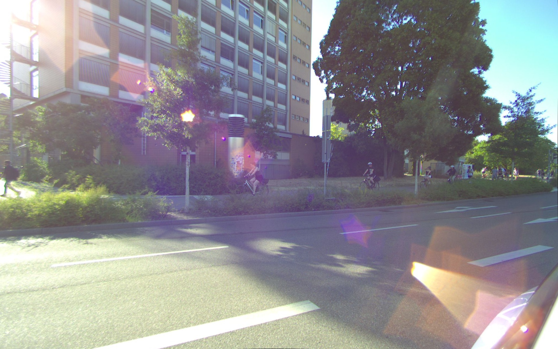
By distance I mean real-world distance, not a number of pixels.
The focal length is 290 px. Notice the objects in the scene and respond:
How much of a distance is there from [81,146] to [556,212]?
2885 cm

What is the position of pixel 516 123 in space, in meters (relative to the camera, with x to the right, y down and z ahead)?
(16.87, -3.24, 20.19)

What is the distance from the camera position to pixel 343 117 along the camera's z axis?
3351cm

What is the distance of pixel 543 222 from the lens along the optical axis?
28.7 feet

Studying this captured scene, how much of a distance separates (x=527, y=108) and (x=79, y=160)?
3329 cm

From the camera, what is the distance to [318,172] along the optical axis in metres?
34.4

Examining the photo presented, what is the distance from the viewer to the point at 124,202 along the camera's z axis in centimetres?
827

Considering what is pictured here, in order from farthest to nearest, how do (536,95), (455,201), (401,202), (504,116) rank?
(504,116)
(536,95)
(455,201)
(401,202)

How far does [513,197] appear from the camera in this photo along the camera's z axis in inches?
681

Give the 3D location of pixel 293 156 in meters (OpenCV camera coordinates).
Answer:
(1.99, -1.51, 32.03)

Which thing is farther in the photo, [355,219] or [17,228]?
[355,219]

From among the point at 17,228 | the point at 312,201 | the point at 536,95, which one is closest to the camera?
the point at 17,228

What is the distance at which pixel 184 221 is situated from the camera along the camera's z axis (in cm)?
854

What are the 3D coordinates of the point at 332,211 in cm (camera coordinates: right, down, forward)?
(215, 147, 1096)

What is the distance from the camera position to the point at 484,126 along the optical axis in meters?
26.4

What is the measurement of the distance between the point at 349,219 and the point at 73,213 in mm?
7851

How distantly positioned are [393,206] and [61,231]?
11.7 metres

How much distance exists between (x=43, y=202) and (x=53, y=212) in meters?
0.35

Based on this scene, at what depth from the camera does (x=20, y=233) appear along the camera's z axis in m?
6.91

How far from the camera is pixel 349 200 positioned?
11.9 m

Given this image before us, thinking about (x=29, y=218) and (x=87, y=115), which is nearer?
(x=29, y=218)

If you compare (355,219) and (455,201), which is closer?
(355,219)

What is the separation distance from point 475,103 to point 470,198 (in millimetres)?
12091
